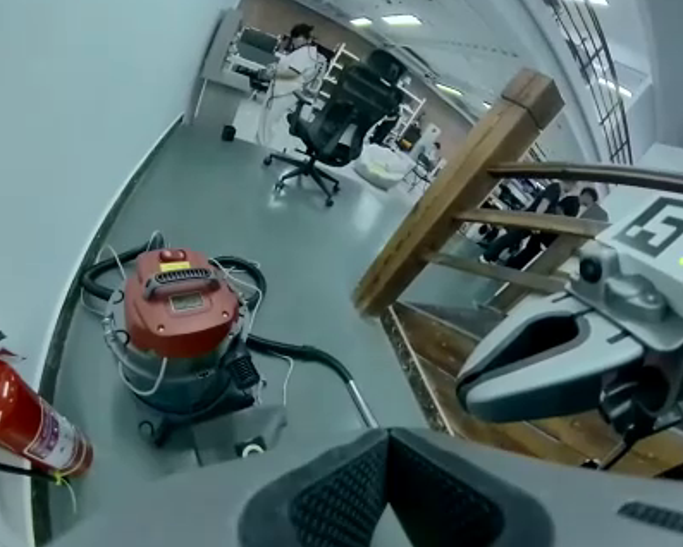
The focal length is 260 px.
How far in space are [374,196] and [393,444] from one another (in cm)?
298.2

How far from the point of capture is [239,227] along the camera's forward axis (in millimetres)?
1424

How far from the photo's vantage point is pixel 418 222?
3.430 feet

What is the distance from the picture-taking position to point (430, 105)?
17.186ft

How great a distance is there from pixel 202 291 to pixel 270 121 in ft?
8.677

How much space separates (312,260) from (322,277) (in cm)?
13.6

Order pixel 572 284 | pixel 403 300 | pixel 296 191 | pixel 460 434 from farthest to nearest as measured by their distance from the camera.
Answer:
pixel 296 191, pixel 403 300, pixel 460 434, pixel 572 284

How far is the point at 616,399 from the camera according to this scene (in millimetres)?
80

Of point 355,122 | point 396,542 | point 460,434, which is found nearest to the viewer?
point 396,542

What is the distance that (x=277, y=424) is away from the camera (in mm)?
723

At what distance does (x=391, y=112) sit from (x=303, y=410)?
1886 mm

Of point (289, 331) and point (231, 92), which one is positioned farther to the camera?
point (231, 92)

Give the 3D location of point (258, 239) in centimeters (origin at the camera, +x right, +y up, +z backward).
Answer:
(-45.1, 18.6, -141.9)

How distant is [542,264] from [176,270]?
2.264m

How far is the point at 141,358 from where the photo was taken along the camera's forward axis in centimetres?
42.5

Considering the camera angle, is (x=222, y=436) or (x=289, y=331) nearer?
(x=222, y=436)

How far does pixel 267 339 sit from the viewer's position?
947 millimetres

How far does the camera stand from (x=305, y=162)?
2.130m

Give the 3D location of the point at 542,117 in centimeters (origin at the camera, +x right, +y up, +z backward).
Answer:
(69.0, 58.7, -70.0)

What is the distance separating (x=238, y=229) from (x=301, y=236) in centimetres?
38.9

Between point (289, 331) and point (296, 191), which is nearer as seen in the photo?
point (289, 331)

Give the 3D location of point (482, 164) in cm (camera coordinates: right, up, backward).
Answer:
(49.0, 40.6, -82.0)

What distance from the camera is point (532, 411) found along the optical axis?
10.2 centimetres
